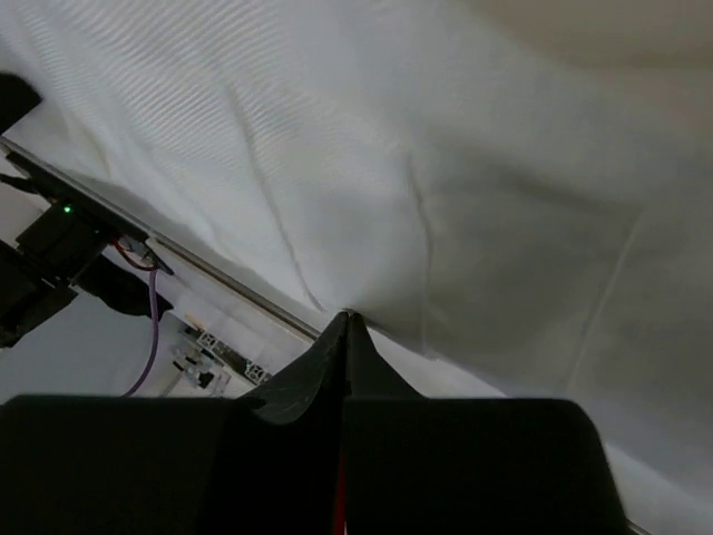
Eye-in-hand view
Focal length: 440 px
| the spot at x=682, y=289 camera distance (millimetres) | 95 |
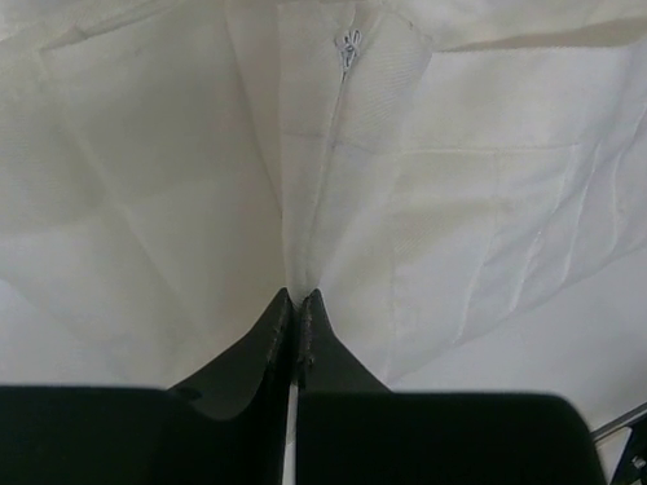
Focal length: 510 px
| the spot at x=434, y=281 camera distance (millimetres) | 253 |
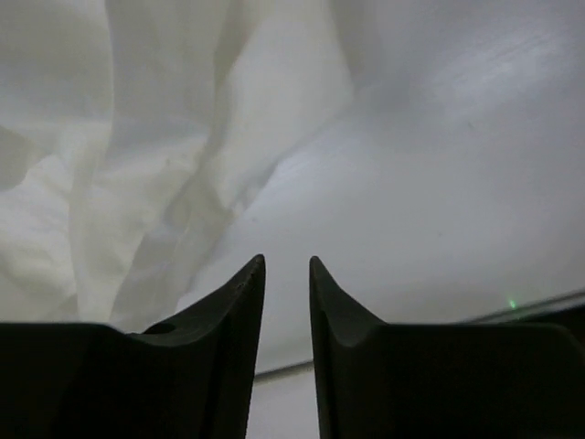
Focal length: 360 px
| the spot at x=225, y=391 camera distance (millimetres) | 80 |
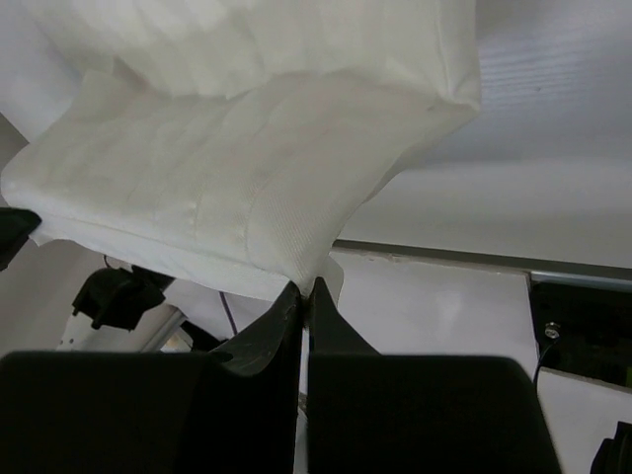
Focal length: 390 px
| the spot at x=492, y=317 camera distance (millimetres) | 323 |
